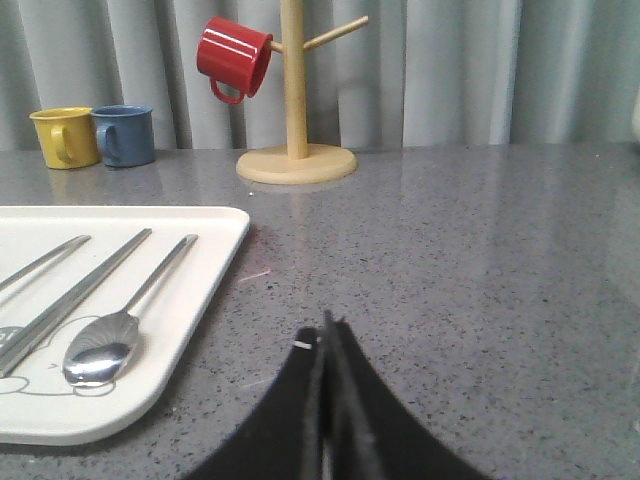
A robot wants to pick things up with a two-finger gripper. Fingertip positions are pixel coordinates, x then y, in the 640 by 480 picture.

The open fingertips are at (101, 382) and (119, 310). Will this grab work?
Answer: No

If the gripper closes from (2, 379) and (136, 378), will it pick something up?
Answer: No

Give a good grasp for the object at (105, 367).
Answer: [[61, 345], [159, 348]]

